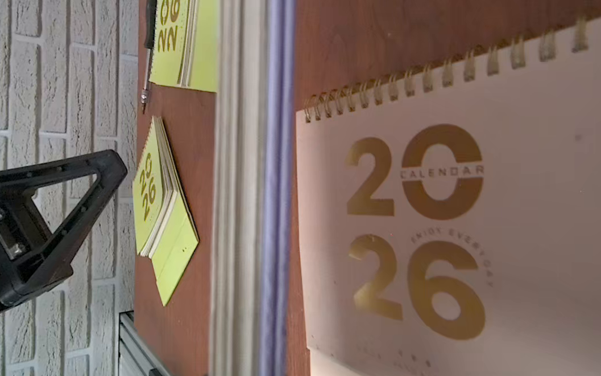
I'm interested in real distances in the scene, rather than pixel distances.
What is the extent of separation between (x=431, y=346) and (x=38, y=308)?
0.714m

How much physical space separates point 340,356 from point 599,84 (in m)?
0.156

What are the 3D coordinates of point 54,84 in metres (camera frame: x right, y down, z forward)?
(-0.446, -0.176, 0.635)

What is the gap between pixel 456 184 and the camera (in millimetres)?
159

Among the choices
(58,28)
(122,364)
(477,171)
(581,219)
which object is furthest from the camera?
(122,364)

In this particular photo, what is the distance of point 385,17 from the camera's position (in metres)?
0.230

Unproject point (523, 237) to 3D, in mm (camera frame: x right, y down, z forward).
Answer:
(74, 15, 142)

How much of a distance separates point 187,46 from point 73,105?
1.167 ft

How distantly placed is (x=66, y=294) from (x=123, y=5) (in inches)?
20.88

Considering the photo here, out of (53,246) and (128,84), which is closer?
(53,246)

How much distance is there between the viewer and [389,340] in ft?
0.613

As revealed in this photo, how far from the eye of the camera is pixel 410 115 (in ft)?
0.573

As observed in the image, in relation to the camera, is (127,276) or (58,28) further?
(127,276)

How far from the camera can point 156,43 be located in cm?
53.4

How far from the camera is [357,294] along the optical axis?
200 mm

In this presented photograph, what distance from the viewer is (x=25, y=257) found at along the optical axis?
0.639ft

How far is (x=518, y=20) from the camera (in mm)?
178

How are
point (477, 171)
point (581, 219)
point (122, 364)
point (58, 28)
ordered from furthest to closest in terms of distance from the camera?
point (122, 364)
point (58, 28)
point (477, 171)
point (581, 219)

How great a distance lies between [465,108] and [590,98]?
0.038 meters

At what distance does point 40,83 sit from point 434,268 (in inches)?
28.22

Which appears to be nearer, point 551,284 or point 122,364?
point 551,284

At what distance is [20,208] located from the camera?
20.6 centimetres

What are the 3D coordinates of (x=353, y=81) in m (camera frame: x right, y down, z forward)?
(0.032, -0.063, 0.248)
